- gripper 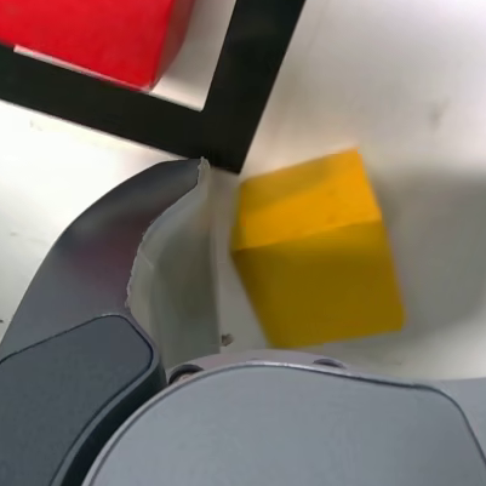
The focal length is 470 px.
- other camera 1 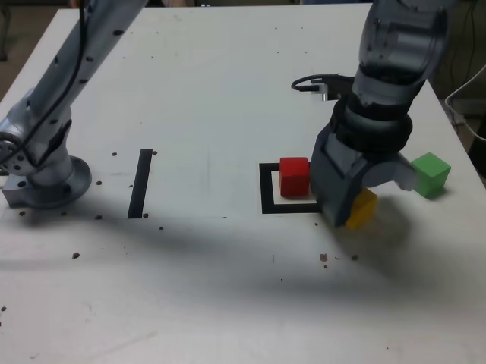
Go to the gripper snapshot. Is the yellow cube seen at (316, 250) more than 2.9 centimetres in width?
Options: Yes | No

Yes

